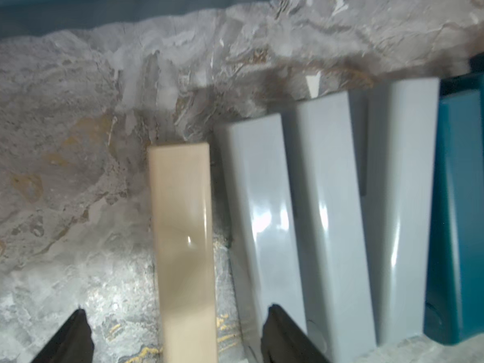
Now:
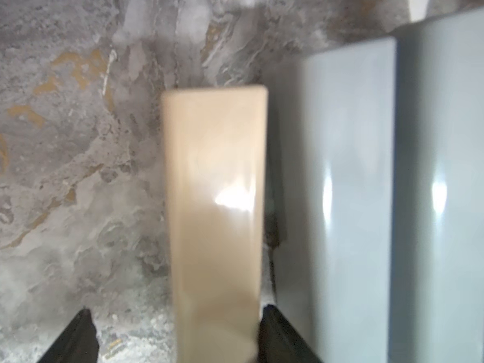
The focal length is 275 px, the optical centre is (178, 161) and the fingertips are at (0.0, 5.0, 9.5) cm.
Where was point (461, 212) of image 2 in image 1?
[339, 226]
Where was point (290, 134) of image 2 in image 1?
[228, 172]
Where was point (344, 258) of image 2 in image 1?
[269, 259]
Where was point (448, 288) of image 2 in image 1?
[339, 273]
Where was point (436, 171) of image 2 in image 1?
[319, 199]
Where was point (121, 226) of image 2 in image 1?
[120, 236]
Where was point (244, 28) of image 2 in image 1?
[200, 100]
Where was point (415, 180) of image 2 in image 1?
[309, 205]
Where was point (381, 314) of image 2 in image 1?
[297, 292]
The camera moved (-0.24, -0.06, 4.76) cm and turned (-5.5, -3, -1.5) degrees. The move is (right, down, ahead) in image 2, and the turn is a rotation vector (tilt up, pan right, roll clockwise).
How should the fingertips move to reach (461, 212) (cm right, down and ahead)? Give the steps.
In image 1: (339, 226)
Lens distortion: small
With the camera's turn undone = (339, 226) rotated by (5.5, 3, 1.5) degrees = (354, 205)
Disparity in x = 354 - 461 = -107 px
Pixels from centre = 354 - 178 = 176 px
Depth = (focal length × move right - pixels from centre × move ahead) / disparity = (275 × (-0.24) - 176 × 4.76) / (-107) = (-66 - 837.76) / (-107) = -903.76 / (-107) = 8.4 cm
Right of the camera = (x - centre x) × depth / focal length = (461 - 178) × 8.4 / 275 = 8.6 cm
Down from the camera = (y - centre y) × depth / focal length = (212 - 161) × 8.4 / 275 = 1.6 cm
Offset = (right, down, depth) - fingertips = (8.6, 1.6, 8.4) - (0.0, 5.0, 9.5) = (8.6, -3.4, -1.1) cm
Between the fingers? no
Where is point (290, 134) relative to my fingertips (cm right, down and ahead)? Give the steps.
In image 1: (228, 172)
Lens distortion: small
With the camera's turn undone = (228, 172) rotated by (5.5, 3, 1.5) degrees = (243, 147)
Disparity in x = 243 - 290 = -47 px
Pixels from centre = 243 - 178 = 65 px
Depth = (focal length × move right - pixels from centre × move ahead) / disparity = (275 × (-0.24) - 65 × 4.76) / (-47) = (-66 - 309.4) / (-47) = -375.4 / (-47) = 8.0 cm
Right of the camera = (x - centre x) × depth / focal length = (290 - 178) × 8.0 / 275 = 3.3 cm
Down from the camera = (y - centre y) × depth / focal length = (134 - 161) × 8.0 / 275 = -0.8 cm
Offset = (right, down, depth) - fingertips = (3.3, -0.8, 8.0) - (0.0, 5.0, 9.5) = (3.3, -5.8, -1.5) cm
Between the fingers? no
